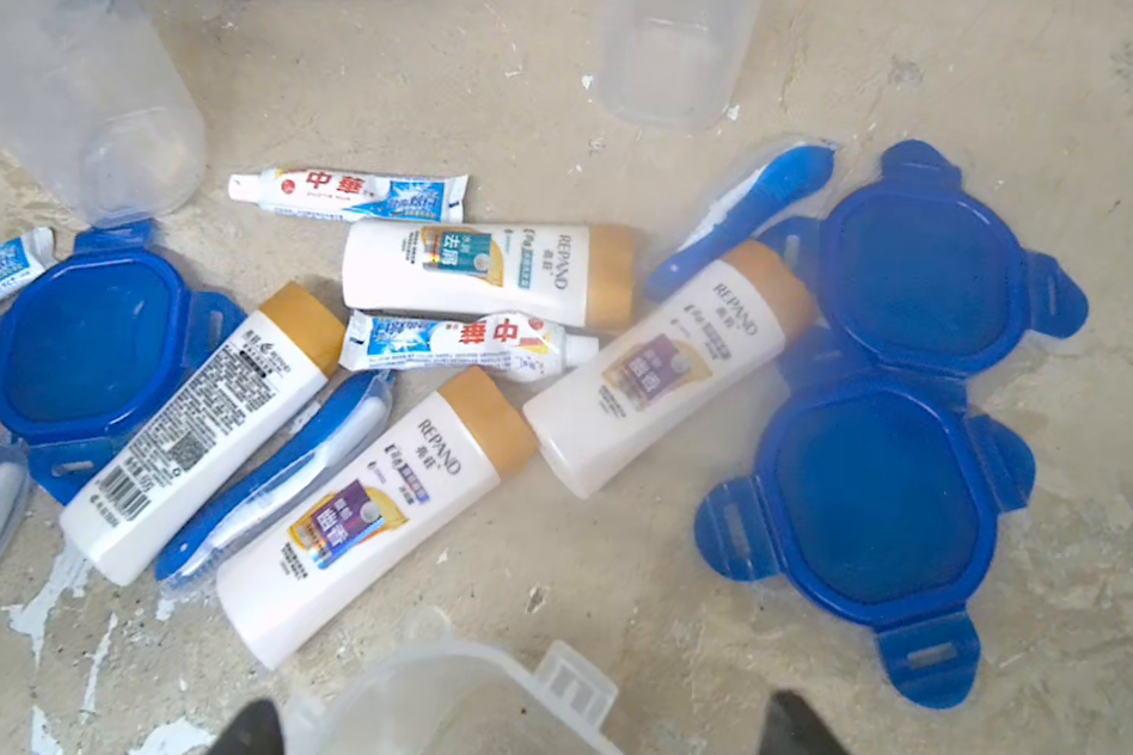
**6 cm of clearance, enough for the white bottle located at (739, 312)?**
Yes.

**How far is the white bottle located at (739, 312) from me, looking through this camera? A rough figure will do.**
The camera is 31 cm from the white bottle located at (739, 312).

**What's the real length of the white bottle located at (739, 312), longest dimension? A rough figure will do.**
I make the white bottle located at (739, 312) about 12 cm.

